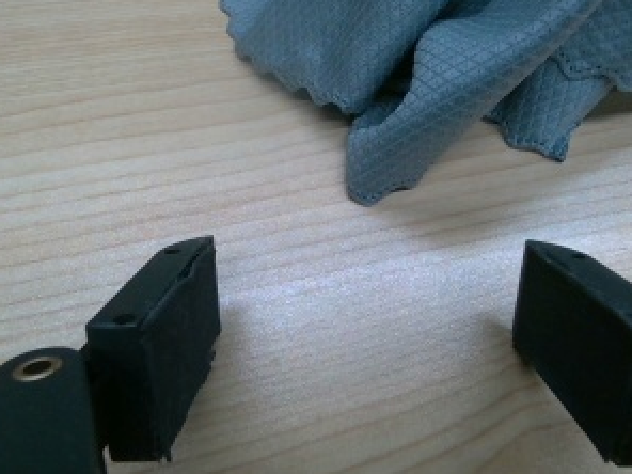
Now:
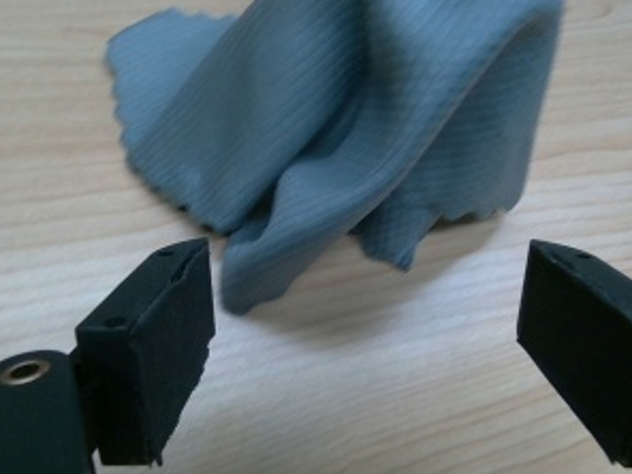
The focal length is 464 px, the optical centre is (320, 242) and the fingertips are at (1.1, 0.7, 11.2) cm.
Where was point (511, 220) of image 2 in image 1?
out of view
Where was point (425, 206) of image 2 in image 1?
[592, 76]
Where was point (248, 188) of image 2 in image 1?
[379, 57]
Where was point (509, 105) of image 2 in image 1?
out of view
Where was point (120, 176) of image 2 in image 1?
[230, 65]
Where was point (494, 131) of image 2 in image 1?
out of view
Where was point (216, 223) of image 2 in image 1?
[341, 101]
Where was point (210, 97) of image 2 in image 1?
out of view
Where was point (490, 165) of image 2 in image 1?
out of view
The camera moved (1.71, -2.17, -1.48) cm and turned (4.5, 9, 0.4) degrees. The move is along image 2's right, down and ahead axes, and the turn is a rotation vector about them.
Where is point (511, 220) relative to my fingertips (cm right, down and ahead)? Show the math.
Match in image 1: out of view, so can't triangulate
Depth by eye ~ 17.3 cm
Right of the camera = (x - centre x) * depth / focal length = (511 - 320) * 17.3 / 464 = 7.1 cm
Down from the camera = (y - centre y) * depth / focal length = (220 - 242) * 17.3 / 464 = -0.8 cm
Offset = (right, down, depth) - fingertips = (7.1, -0.8, 17.3) - (1.1, 0.7, 11.2) = (6.0, -1.5, 6.1) cm
If I closed now, would that point be between the fingertips? no
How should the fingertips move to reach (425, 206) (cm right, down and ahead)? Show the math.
Match in image 1: (592, 76)
Lens distortion: small
Corrected for the turn = (592, 76) rotated by (-4.5, -9, -0.4) degrees = (496, 125)
Disparity in y = 125 - 206 = -81 px
Pixels from centre = 125 - 242 = -117 px
Depth = (focal length * move down - pixels from centre * move ahead) / disparity = (464 * (-2.17) - (-117) * (-1.48)) / (-81) = (-1006.88 - 173.16) / (-81) = -1180.04 / (-81) = 14.6 cm
Right of the camera = (x - centre x) * depth / focal length = (425 - 320) * 14.6 / 464 = 3.3 cm
Down from the camera = (y - centre y) * depth / focal length = (206 - 242) * 14.6 / 464 = -1.1 cm
Offset = (right, down, depth) - fingertips = (3.3, -1.1, 14.6) - (1.1, 0.7, 11.2) = (2.2, -1.8, 3.4) cm
If I closed now, would that point be between the fingertips? no
